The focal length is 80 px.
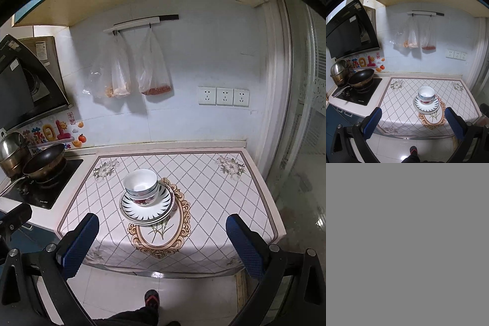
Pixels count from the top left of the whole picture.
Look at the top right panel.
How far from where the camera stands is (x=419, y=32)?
57.3 cm

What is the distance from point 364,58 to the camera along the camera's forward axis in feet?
2.638

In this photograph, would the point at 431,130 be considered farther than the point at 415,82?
No

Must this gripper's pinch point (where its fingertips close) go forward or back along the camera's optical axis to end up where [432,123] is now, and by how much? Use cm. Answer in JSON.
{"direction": "forward", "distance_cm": 28.6}

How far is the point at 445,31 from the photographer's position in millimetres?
542

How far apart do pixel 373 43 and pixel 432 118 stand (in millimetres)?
789

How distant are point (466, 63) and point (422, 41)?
58.2 centimetres

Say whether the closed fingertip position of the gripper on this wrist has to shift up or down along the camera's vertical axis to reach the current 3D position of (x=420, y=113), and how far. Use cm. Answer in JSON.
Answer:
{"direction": "down", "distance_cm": 17.7}

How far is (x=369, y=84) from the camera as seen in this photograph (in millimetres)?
668

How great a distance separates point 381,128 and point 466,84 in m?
1.009

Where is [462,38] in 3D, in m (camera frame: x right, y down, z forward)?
(0.532, -0.439, 0.536)

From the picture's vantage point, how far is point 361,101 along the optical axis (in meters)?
0.581

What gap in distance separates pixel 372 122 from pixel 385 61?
0.811m

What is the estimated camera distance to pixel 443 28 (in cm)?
52.8

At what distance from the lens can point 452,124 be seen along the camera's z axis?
0.246ft

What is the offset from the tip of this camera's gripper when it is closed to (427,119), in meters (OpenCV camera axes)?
(0.117, 0.206, 0.311)

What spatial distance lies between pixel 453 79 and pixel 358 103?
102.9 cm

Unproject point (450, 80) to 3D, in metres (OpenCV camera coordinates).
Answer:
(0.491, -0.016, 0.782)

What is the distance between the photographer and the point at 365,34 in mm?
541

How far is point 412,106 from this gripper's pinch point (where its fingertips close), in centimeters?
43.2

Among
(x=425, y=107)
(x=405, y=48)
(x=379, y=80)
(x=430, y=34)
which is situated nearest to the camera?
(x=425, y=107)

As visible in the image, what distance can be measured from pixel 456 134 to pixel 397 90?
0.652 metres

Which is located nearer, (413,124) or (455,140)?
(413,124)

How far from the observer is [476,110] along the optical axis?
416mm

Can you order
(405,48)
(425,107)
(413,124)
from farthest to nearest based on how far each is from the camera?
(405,48), (425,107), (413,124)

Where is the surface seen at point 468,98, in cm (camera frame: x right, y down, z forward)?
(57.2, 15.0, 54.4)
